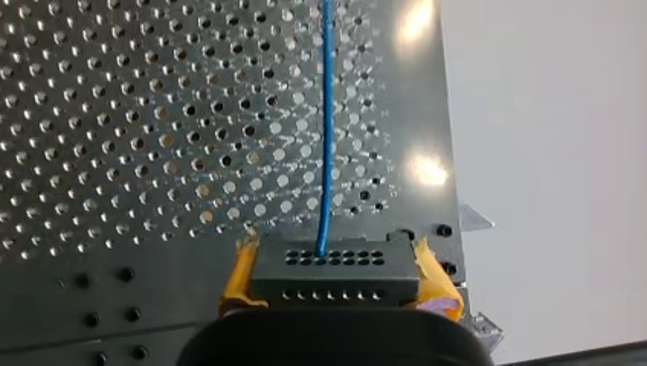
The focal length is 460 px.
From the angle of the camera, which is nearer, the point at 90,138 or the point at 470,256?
the point at 90,138

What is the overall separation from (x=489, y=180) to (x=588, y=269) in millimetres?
123

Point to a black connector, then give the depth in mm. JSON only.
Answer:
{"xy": [336, 284], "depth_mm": 109}

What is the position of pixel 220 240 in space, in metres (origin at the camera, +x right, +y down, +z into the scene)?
(-0.079, 0.033, 0.343)

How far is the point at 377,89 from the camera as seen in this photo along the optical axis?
1.128 ft

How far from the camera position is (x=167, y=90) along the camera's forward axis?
331mm

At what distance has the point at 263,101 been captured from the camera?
337 millimetres

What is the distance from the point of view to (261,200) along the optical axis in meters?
0.343

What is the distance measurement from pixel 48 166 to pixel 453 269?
30.9 centimetres

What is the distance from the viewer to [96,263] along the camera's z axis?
0.337 m

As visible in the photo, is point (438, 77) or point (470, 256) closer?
point (438, 77)

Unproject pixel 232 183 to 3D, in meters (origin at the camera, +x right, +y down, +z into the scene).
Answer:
(-0.069, -0.009, 0.342)

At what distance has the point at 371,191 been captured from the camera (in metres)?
0.350

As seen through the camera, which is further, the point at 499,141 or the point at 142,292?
the point at 499,141

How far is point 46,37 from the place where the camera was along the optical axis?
1.056 ft

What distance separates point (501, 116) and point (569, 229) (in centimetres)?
11.5

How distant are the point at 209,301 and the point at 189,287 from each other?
0.018 metres

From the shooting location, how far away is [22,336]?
0.338m

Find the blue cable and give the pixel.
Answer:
[328,138]
